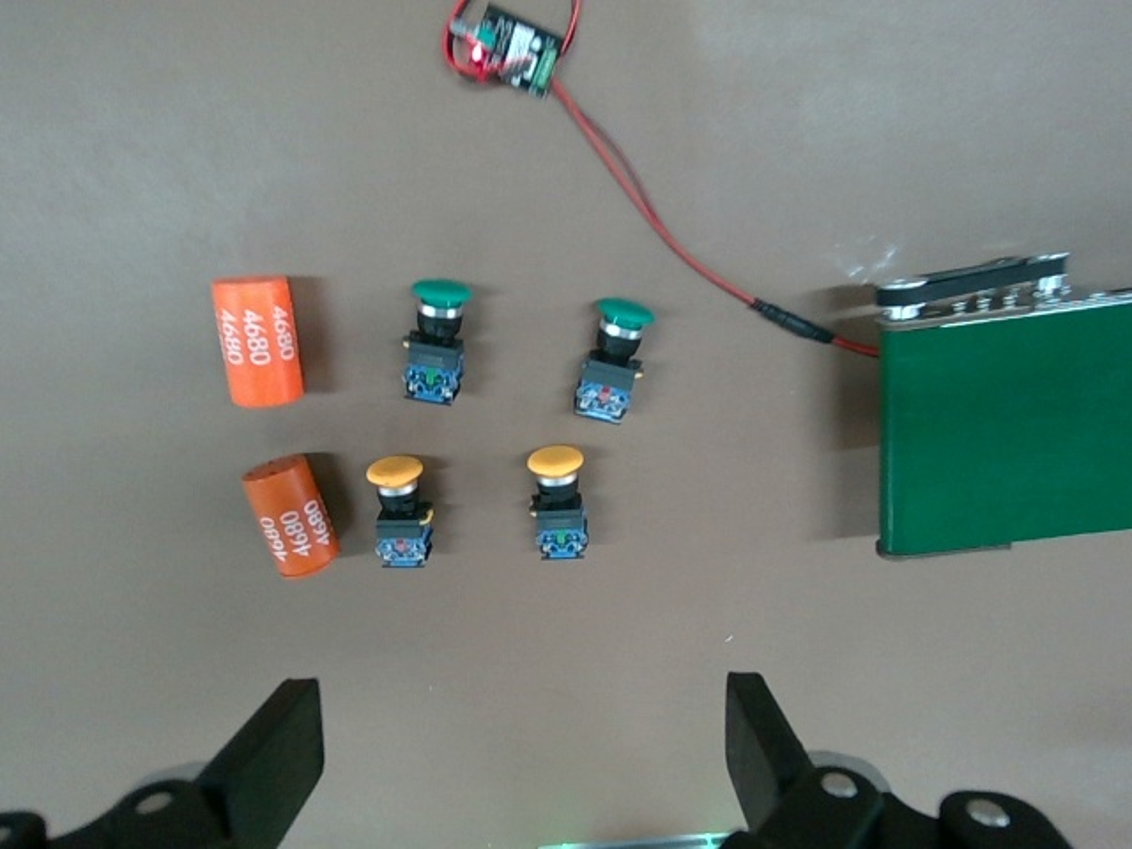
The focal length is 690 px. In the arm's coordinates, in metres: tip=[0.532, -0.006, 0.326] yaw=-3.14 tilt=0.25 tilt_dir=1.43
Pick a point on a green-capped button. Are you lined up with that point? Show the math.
Green-capped button: at (437, 292)
Spot straight below the gripper: (572, 361)
Offset right in the picture: about -0.085 m
Offset up in the picture: about 0.052 m
Picture right, in the arm's axes = (cos(yaw), sin(yaw)) = (cos(-3.14), sin(-3.14)) = (-1.000, -0.002)
Picture up, in the arm's axes = (-sin(yaw), cos(yaw)) = (0.002, -1.000)
Move = offset right * picture right + offset up * picture up = -0.085 * (-1.000, -0.002) + 0.052 * (0.002, -1.000) = (0.085, -0.052) m
New position = tip + move = (0.532, -0.006) + (0.085, -0.052) = (0.617, -0.058) m
Length of the move = sqrt(0.085^2 + (-0.052)^2) = 0.100 m
Lined up (within 0.02 m)? 0.100 >= 0.02, so no
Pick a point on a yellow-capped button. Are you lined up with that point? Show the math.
Yellow-capped button: at (398, 469)
Spot straight below the gripper: (572, 361)
Offset right in the picture: about -0.123 m
Offset up in the picture: about -0.071 m
Picture right, in the arm's axes = (cos(yaw), sin(yaw)) = (cos(-3.14), sin(-3.14)) = (-1.000, -0.002)
Picture up, in the arm's axes = (-sin(yaw), cos(yaw)) = (0.002, -1.000)
Move = offset right * picture right + offset up * picture up = -0.123 * (-1.000, -0.002) + (-0.071) * (0.002, -1.000) = (0.123, 0.071) m
New position = tip + move = (0.532, -0.006) + (0.123, 0.071) = (0.655, 0.065) m
Length of the move = sqrt(0.123^2 + 0.071^2) = 0.142 m
Lined up (within 0.02 m)? 0.142 >= 0.02, so no
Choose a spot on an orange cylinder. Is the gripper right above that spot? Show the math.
Orange cylinder: at (253, 305)
Spot straight below the gripper: (572, 361)
Offset right in the picture: about -0.199 m
Offset up in the picture: about 0.048 m
Picture right, in the arm's axes = (cos(yaw), sin(yaw)) = (cos(-3.14), sin(-3.14)) = (-1.000, -0.002)
Picture up, in the arm's axes = (-sin(yaw), cos(yaw)) = (0.002, -1.000)
Move = offset right * picture right + offset up * picture up = -0.199 * (-1.000, -0.002) + 0.048 * (0.002, -1.000) = (0.199, -0.048) m
New position = tip + move = (0.532, -0.006) + (0.199, -0.048) = (0.731, -0.054) m
Length of the move = sqrt(0.199^2 + (-0.048)^2) = 0.205 m
Lined up (within 0.02 m)? 0.205 >= 0.02, so no
